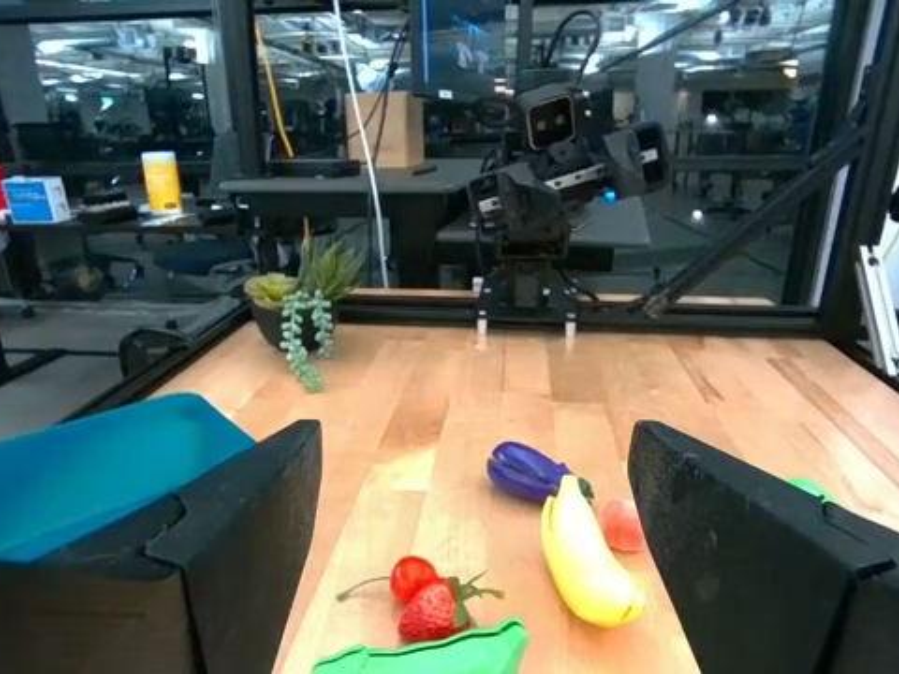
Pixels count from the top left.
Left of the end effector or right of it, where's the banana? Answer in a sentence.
Pretty sure it's right.

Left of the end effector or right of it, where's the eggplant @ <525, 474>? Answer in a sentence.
Pretty sure it's right.

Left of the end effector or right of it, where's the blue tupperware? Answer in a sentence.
Pretty sure it's left.

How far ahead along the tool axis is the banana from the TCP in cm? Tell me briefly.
Roughly 13.6 cm ahead of the tips.

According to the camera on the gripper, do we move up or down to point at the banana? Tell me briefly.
Direction: down.

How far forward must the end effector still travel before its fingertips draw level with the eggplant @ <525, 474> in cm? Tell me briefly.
Estimated 25.1 cm.

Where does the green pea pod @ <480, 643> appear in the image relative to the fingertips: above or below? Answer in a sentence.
In the image, the green pea pod @ <480, 643> is below the fingertips.

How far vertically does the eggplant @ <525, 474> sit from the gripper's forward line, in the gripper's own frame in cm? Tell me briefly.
About 16.3 cm down.

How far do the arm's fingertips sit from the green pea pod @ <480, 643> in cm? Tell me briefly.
About 18.6 cm.

